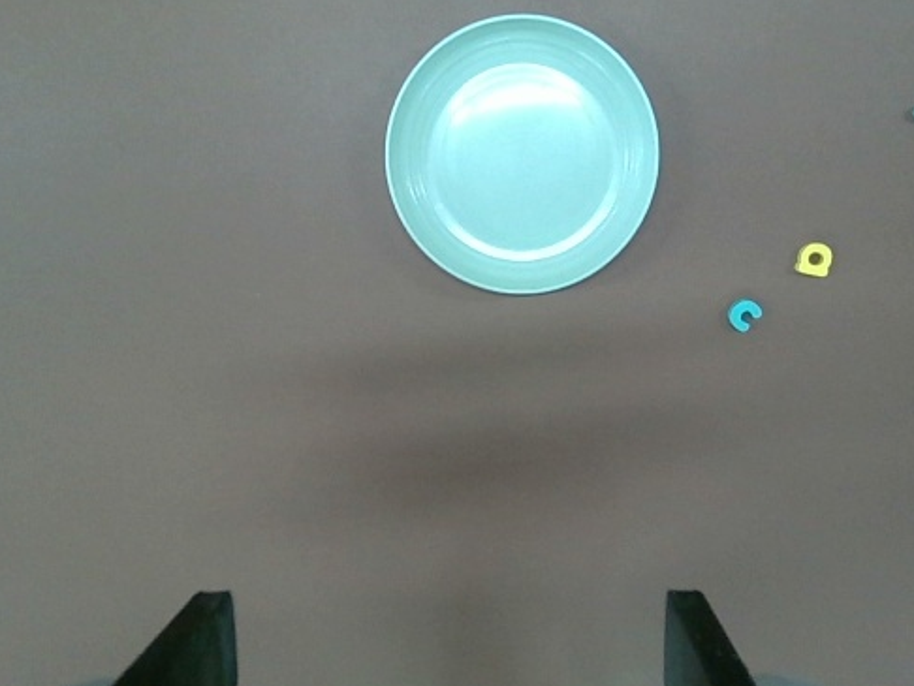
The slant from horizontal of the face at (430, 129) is 21 deg.
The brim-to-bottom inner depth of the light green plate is 1.9 centimeters.
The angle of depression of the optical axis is 76 deg.
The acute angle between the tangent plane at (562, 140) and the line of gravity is 89 deg.
